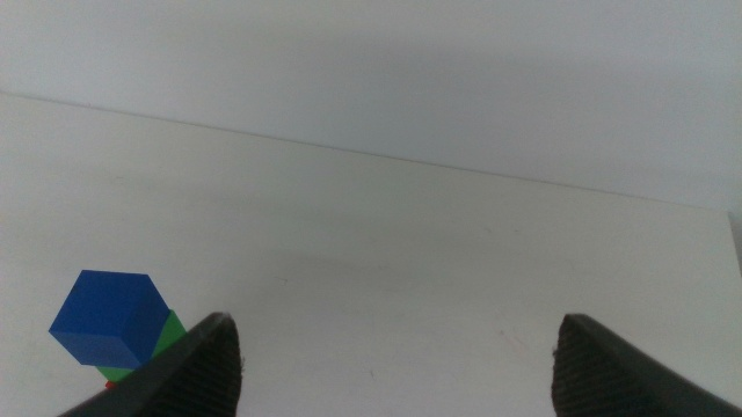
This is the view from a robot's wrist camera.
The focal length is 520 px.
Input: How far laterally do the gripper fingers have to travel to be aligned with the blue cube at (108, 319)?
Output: The side offset from the fingertips to the blue cube at (108, 319) works out to 19.1 cm left.
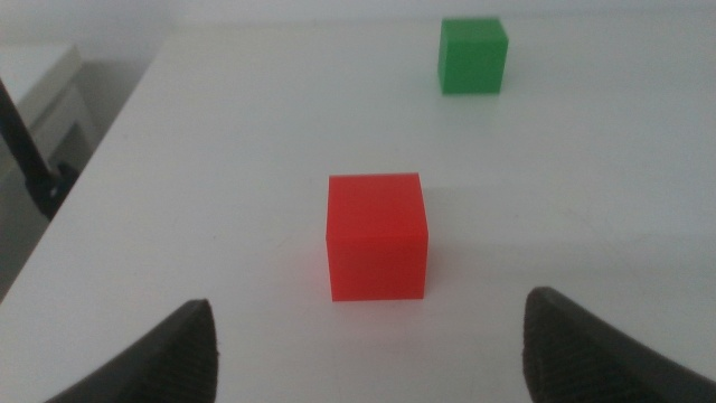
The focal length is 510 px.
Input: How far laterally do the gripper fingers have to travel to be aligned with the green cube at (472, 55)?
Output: The side offset from the fingertips to the green cube at (472, 55) works out to 9.4 cm right.
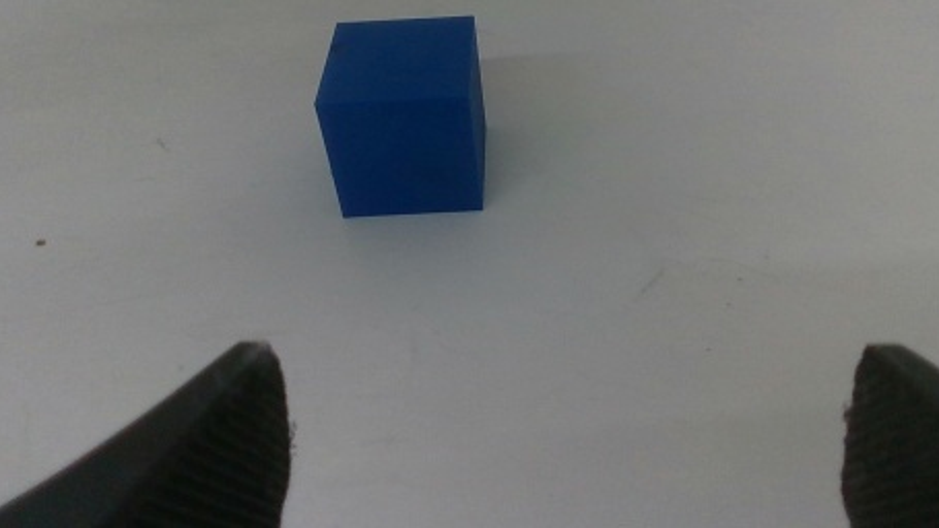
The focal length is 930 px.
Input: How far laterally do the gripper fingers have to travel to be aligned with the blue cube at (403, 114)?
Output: The side offset from the fingertips to the blue cube at (403, 114) works out to 4.4 cm left.
